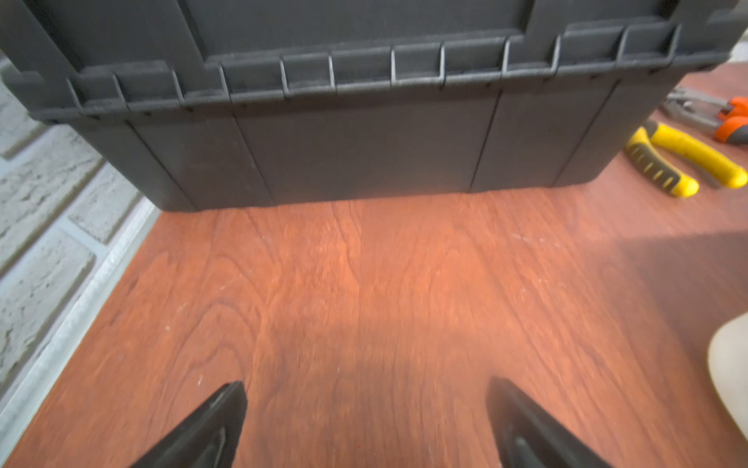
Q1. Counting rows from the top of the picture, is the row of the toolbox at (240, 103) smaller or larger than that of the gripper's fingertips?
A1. smaller

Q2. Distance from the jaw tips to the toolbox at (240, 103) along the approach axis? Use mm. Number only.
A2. 103

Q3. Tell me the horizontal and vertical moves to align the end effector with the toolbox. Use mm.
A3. 72 left, 86 up

